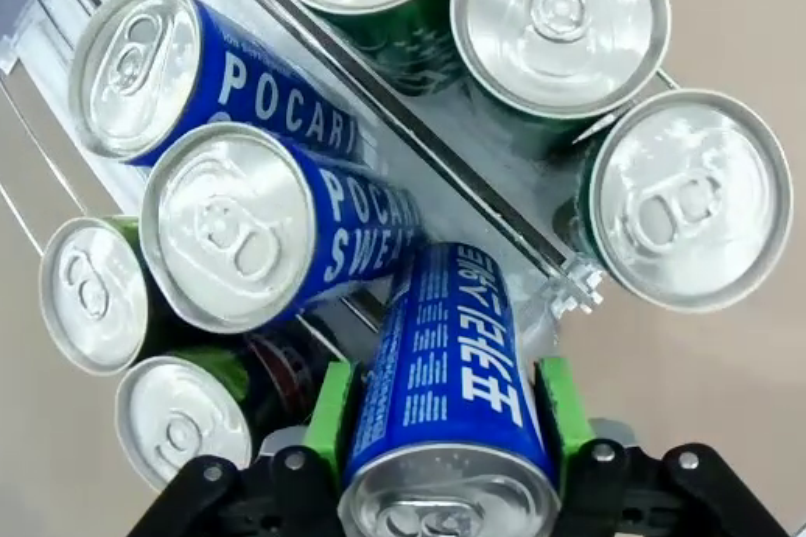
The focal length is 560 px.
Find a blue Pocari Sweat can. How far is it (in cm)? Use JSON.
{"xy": [448, 380], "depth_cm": 11.9}
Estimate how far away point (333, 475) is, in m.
0.106
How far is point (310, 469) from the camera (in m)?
0.098
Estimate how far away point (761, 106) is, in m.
0.254
